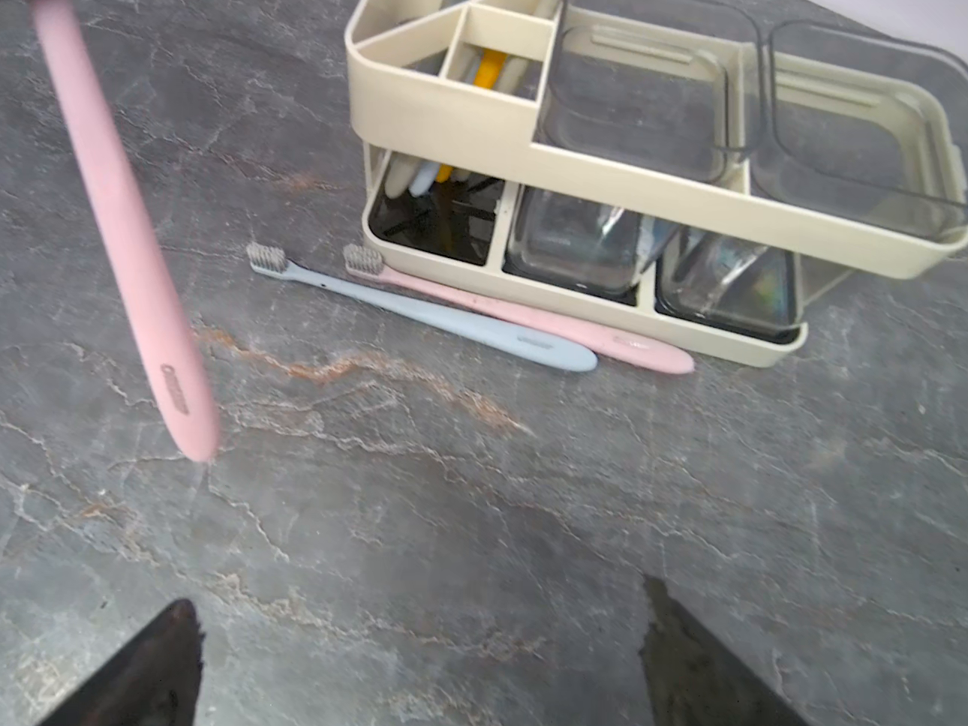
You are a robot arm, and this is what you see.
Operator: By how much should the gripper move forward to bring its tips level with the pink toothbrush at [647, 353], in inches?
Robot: about 6.5in
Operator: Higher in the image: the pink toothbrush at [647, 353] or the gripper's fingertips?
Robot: the pink toothbrush at [647, 353]
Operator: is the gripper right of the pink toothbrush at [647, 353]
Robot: nope
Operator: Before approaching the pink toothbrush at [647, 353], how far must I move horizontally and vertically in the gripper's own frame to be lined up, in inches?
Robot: right 4.5in and down 1.1in
